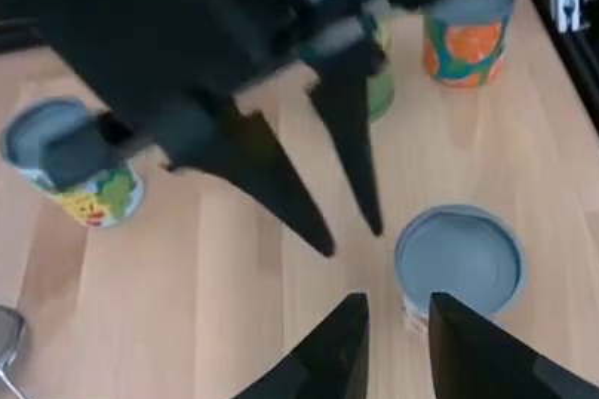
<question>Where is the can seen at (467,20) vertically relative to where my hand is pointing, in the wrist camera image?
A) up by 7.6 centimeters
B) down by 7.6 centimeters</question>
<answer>A)</answer>
